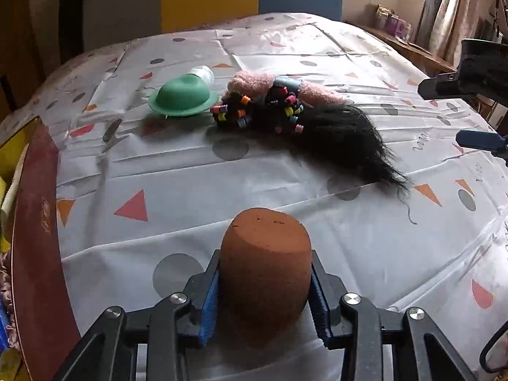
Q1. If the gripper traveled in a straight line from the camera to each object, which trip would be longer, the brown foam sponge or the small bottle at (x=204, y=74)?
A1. the small bottle

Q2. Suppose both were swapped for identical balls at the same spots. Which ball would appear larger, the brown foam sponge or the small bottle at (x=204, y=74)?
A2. the brown foam sponge

